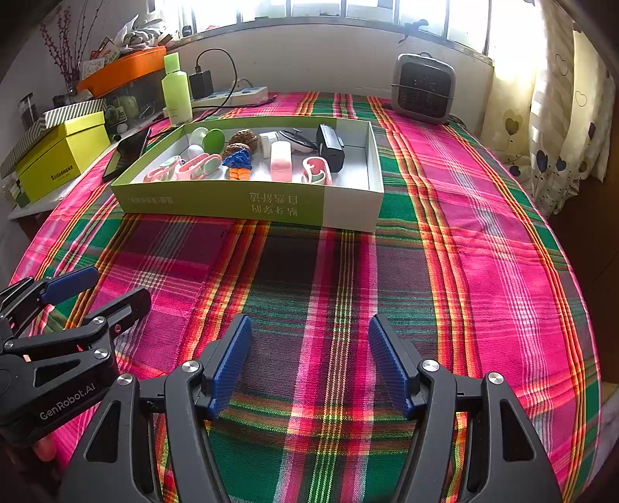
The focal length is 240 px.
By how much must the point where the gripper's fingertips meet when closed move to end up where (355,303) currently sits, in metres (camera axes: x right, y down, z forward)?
(0.026, -0.011, 0.004)

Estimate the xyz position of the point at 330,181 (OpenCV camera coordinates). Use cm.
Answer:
(1.8, -6.1, 17.7)

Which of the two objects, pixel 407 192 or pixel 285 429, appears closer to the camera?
pixel 285 429

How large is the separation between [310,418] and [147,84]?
2.538 feet

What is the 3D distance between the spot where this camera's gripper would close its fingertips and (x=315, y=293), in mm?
19

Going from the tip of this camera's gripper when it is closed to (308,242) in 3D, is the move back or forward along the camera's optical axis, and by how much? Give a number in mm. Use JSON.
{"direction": "forward", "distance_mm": 32}

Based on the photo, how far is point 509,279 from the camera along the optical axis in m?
0.138

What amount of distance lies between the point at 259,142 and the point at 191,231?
0.402 ft

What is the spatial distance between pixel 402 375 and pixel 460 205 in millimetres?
190

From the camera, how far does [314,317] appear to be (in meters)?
0.128

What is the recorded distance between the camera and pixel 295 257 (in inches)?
6.08

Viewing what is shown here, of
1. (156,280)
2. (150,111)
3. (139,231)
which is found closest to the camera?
(156,280)

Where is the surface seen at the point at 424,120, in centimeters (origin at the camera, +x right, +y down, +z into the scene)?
(22.0, -26.1, 35.3)

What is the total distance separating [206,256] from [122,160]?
28.8cm

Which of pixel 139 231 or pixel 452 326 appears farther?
pixel 139 231

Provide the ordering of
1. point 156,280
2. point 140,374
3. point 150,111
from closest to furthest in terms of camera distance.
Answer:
1. point 140,374
2. point 156,280
3. point 150,111

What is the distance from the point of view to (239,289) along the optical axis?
5.48 inches

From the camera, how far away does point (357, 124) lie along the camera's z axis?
0.759ft

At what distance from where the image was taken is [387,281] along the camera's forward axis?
0.465 feet

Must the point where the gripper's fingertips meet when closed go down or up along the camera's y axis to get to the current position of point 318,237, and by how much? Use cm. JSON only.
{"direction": "up", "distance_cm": 5.2}

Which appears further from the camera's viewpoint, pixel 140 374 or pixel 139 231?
pixel 139 231

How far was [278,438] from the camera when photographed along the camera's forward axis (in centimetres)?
8.7

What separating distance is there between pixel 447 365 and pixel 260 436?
10.3 cm

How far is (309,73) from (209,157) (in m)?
0.489

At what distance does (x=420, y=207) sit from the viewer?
0.186m

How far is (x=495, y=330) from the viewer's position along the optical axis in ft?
0.375

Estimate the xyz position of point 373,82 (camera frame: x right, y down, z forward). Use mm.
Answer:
(175, -466, 482)
